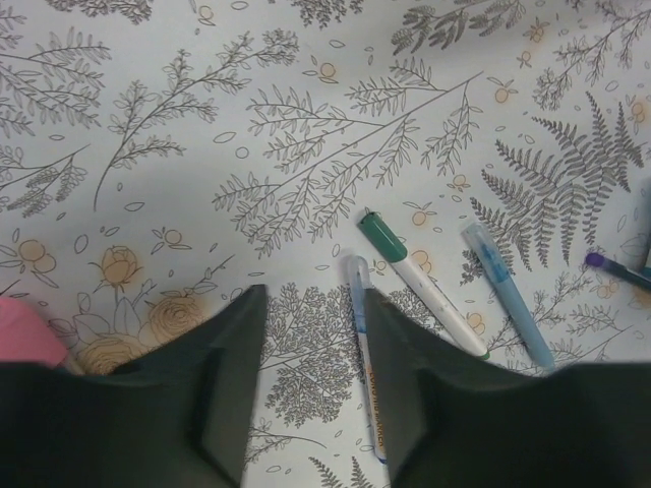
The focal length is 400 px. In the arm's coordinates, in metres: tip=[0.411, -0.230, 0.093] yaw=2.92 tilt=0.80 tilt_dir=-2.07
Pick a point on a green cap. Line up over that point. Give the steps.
Green cap: at (373, 228)
Spot straight below the gripper: (279, 265)
Gap right in the image: about 0.051 m
Gap up in the image: about 0.021 m
Image right, in the arm's axes = (cos(yaw), sin(yaw)) = (cos(2.92), sin(2.92)) = (-0.976, 0.220)
Image up, in the arm's axes = (-sin(yaw), cos(yaw)) = (-0.220, -0.976)
Move = gap right * image right + gap up * image up = 0.051 * (-0.976, 0.220) + 0.021 * (-0.220, -0.976) = (-0.054, -0.009) m
Goal = tip + move = (0.411, -0.230) + (-0.054, -0.009) = (0.357, -0.239) m
Length of the move = sqrt((-0.054)^2 + (-0.009)^2) = 0.055 m
Lined up before moving (within 0.02 m)? 0.055 >= 0.02, so no
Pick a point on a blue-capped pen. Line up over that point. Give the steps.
Blue-capped pen: at (480, 241)
Spot straight below the gripper: (279, 265)
Gap right in the image: about 0.119 m
Gap up in the image: about 0.012 m
Image right, in the arm's axes = (cos(yaw), sin(yaw)) = (cos(2.92), sin(2.92)) = (-0.976, 0.220)
Image up, in the arm's axes = (-sin(yaw), cos(yaw)) = (-0.220, -0.976)
Move = gap right * image right + gap up * image up = 0.119 * (-0.976, 0.220) + 0.012 * (-0.220, -0.976) = (-0.119, 0.014) m
Goal = tip + move = (0.411, -0.230) + (-0.119, 0.014) = (0.292, -0.216) m
Length of the move = sqrt((-0.119)^2 + 0.014^2) = 0.120 m
Lined up before moving (within 0.02 m)? 0.120 >= 0.02, so no
